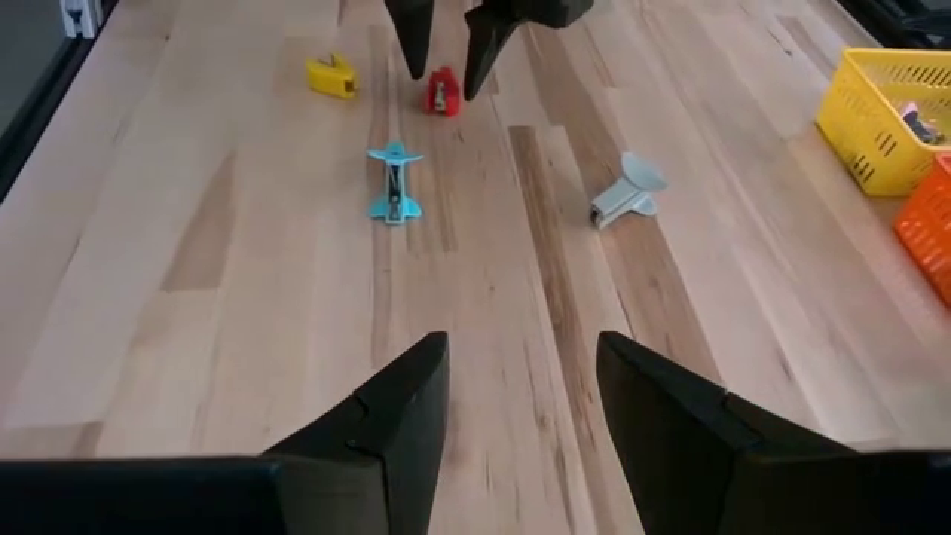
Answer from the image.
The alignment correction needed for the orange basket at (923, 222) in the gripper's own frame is 0.27 m right and 0.03 m down.
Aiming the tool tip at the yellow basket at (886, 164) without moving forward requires 0.27 m right and 0.01 m up.
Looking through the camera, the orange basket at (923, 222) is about 0.31 m away.
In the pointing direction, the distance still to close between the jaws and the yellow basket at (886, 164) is 0.24 m.
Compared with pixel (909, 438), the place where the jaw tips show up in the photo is higher.
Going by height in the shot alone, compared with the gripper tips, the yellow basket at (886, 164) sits higher.
